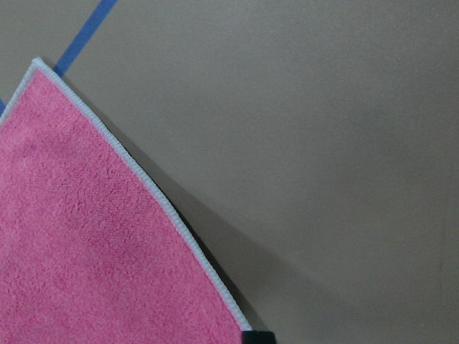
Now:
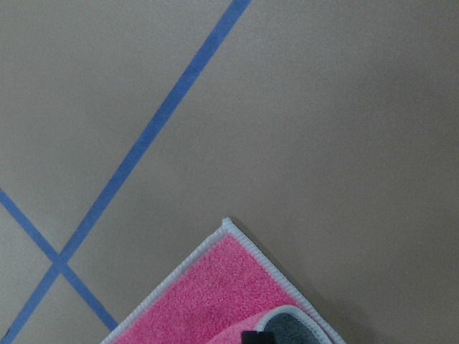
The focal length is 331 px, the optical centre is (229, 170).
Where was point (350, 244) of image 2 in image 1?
[324, 105]
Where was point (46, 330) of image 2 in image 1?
out of view
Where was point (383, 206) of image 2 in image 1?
[366, 60]
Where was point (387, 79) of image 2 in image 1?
out of view
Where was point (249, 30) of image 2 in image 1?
out of view
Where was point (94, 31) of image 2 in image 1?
out of view
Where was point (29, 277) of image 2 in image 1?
out of view
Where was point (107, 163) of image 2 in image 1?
[76, 18]
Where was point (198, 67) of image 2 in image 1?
out of view
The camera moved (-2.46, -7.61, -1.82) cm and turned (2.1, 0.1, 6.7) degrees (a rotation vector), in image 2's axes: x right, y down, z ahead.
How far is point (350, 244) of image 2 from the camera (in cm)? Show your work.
In image 1: (324, 105)
Lens distortion: small
Corrected for the turn = (324, 105) rotated by (-2.1, -0.1, -6.7) degrees = (315, 107)
Disparity in y = 107 - 244 = -137 px
Pixels from centre = 107 - 170 = -63 px
Depth = (focal length * move down - pixels from centre * move ahead) / disparity = (331 * (-7.61) - (-63) * (-1.82)) / (-137) = (-2518.91 - 114.66) / (-137) = -2633.57 / (-137) = 19.2 cm
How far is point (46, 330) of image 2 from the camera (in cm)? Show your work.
In image 1: out of view, so can't triangulate
Depth by eye: about 27.2 cm
